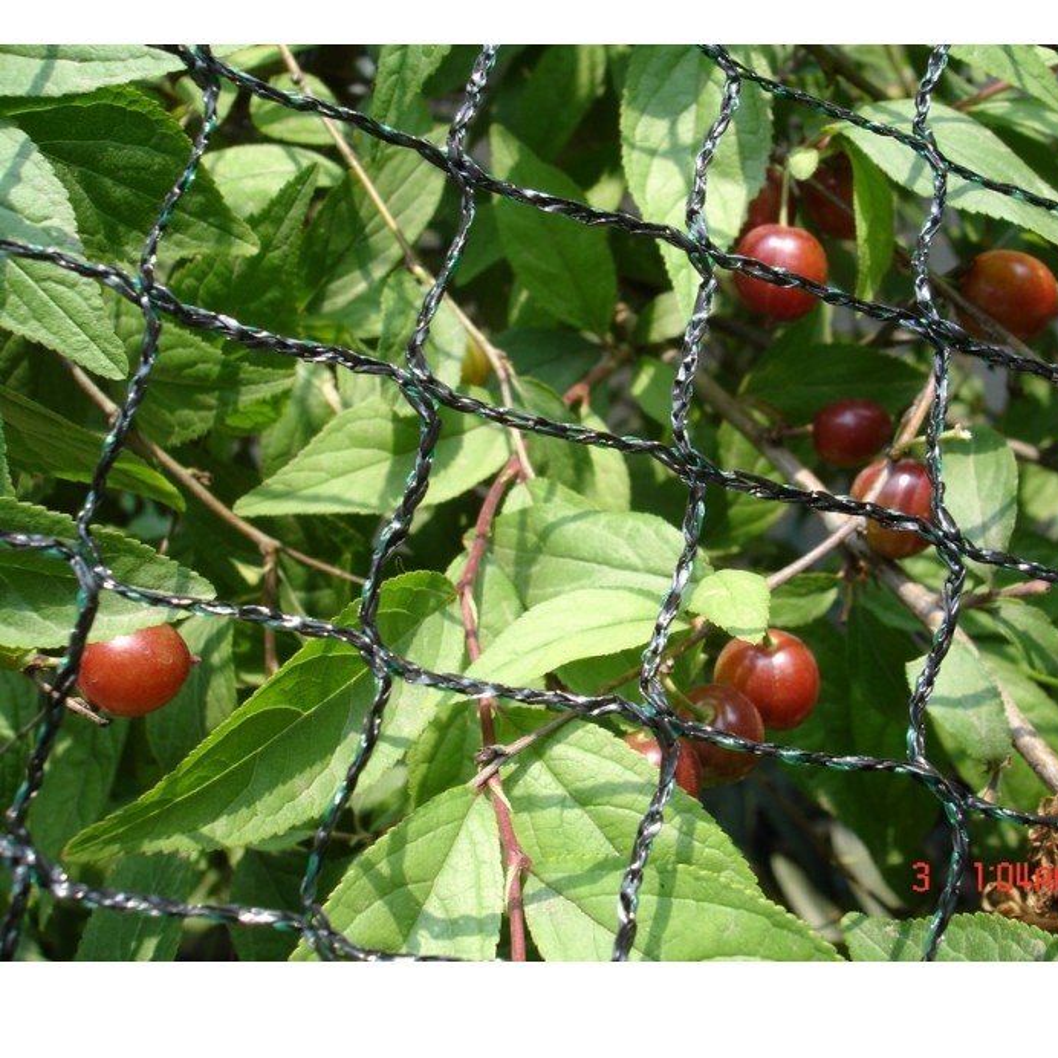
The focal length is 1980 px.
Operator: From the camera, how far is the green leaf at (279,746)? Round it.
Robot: 30 cm
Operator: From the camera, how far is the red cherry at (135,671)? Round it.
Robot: 33 cm
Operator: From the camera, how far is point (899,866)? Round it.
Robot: 44 cm
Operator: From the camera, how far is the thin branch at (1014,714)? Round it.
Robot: 36 cm
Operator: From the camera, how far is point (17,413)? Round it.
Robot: 34 cm
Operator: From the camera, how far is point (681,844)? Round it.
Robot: 30 cm
